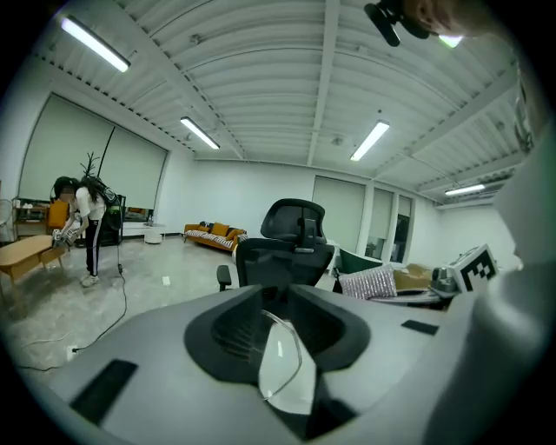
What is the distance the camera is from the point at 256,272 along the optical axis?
54.2 centimetres

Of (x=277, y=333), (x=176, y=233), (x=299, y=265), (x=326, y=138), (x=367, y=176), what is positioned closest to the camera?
(x=277, y=333)

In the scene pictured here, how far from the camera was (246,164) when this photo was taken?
12.209 ft

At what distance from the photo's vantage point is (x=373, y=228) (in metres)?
3.395

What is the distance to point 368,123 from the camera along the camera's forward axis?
1574 millimetres

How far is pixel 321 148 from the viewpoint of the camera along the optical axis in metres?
2.660

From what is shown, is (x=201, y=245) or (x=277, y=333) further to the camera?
(x=201, y=245)

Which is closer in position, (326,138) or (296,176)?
(326,138)

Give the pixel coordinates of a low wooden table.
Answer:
(26, 255)

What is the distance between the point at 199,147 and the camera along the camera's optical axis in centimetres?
341.1

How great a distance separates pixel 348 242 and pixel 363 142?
264.0cm

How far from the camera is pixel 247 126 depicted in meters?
2.352

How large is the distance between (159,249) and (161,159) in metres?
2.582

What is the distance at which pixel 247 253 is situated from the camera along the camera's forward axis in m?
0.494

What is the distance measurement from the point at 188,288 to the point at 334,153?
3.784 metres

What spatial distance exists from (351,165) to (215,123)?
11.268ft

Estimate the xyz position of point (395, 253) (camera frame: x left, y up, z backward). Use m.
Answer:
(-3.686, -0.984, -3.212)

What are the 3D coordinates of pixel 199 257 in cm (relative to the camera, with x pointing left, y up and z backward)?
(166.5, -76.9, -251.8)
